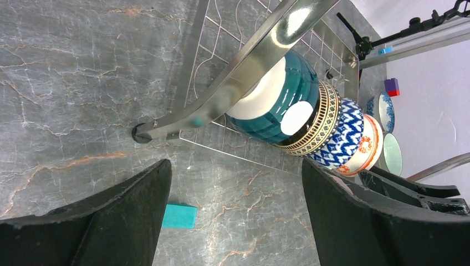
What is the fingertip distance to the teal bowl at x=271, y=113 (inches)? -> 4.1 inches.
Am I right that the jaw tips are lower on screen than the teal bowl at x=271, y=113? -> Yes.
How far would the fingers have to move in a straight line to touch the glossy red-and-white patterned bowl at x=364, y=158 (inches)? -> 11.6 inches.
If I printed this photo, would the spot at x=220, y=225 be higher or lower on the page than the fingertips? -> Lower.
